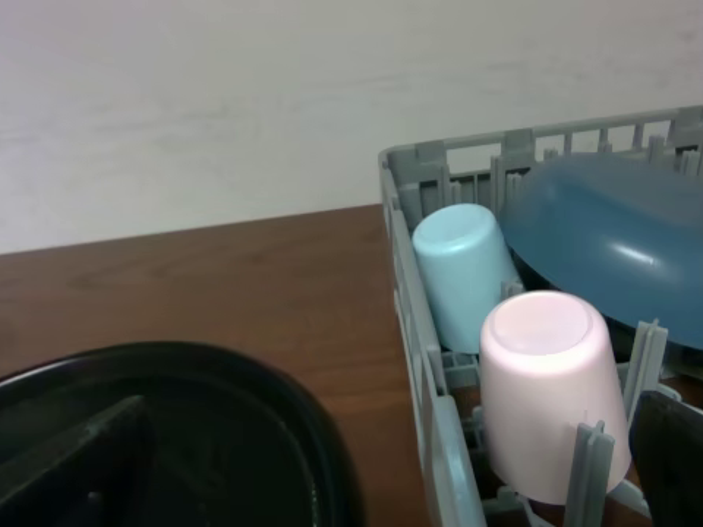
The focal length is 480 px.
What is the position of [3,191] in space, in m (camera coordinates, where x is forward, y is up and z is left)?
(0.622, 0.090, 0.430)

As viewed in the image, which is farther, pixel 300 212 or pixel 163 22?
pixel 300 212

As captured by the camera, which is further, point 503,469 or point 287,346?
point 287,346

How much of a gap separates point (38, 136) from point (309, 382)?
0.47m

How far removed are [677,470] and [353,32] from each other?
537 mm

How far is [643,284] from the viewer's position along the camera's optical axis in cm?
23.9

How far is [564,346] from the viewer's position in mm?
194

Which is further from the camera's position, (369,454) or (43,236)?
(43,236)

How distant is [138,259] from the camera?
23.28 inches

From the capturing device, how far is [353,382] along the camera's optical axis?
13.86 inches

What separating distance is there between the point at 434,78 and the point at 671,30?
280 millimetres

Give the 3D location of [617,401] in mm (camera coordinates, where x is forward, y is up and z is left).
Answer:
(204, -62, -120)

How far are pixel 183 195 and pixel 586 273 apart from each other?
0.51 meters

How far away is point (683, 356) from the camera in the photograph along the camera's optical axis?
11.31 inches

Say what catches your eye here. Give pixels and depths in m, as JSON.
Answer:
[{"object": "wall", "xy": [218, 101], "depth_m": 0.564}]

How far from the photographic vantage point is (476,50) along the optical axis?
0.53 m

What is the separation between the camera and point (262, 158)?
598 mm

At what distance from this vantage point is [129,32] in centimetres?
52.9
